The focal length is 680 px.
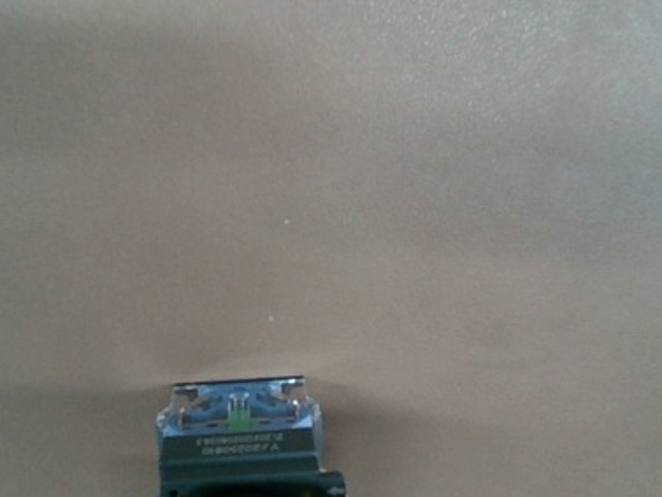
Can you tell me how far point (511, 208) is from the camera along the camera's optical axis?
16.4cm

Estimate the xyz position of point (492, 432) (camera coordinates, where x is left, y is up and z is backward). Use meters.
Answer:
(-0.043, -0.050, -0.183)

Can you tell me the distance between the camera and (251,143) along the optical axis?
5.95 inches

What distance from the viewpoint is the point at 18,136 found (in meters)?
0.144

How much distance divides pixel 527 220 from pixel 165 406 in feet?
0.323

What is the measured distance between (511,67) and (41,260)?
0.114 m

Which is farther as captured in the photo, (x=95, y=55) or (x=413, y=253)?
(x=413, y=253)

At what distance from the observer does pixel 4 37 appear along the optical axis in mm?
138

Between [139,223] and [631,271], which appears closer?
[139,223]

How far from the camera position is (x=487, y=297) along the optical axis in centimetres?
17.0

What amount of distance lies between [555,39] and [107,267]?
11.3 cm

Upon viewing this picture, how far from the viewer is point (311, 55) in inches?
5.79

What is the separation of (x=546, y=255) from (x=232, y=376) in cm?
8.3

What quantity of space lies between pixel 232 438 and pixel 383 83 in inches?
3.39

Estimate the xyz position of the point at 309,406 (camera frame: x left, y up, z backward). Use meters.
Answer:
(0.005, -0.038, -0.164)

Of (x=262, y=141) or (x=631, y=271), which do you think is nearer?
(x=262, y=141)

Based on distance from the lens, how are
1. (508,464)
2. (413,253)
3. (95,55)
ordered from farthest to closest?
(508,464), (413,253), (95,55)

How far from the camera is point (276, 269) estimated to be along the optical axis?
0.528ft

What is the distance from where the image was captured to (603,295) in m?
0.174

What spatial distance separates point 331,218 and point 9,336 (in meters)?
0.081

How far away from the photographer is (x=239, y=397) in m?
0.164

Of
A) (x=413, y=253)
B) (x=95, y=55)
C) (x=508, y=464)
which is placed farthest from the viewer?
(x=508, y=464)

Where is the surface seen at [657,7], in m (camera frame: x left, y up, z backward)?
(-0.071, 0.053, -0.154)
